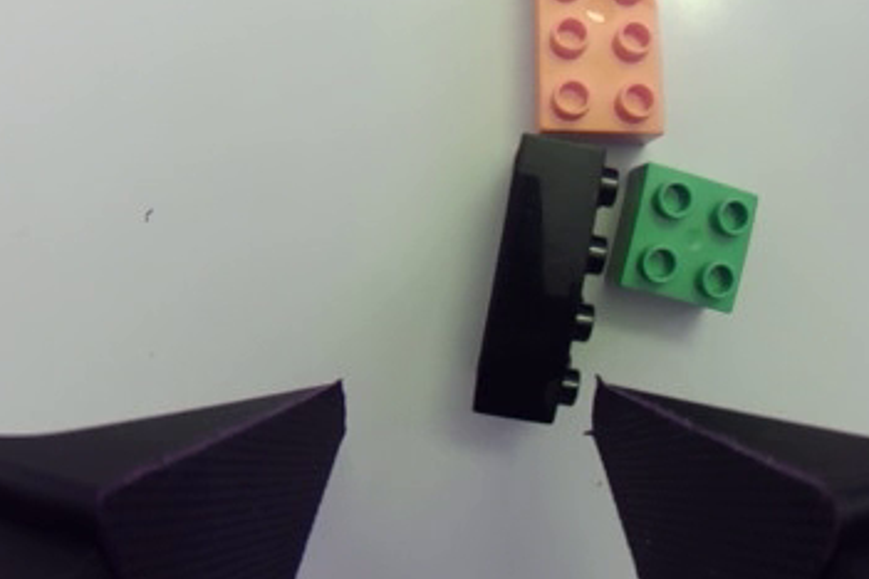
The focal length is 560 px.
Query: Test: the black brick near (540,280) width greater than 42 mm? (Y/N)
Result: N
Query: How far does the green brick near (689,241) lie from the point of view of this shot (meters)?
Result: Maybe 0.130 m.
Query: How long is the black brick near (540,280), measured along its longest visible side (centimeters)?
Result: Roughly 6.3 cm.
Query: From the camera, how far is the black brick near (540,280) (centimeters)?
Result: About 12.3 cm.
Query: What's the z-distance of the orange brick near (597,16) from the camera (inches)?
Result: About 5.1 in from the camera.
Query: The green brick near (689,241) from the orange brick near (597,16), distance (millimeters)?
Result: I'd say 60 mm.
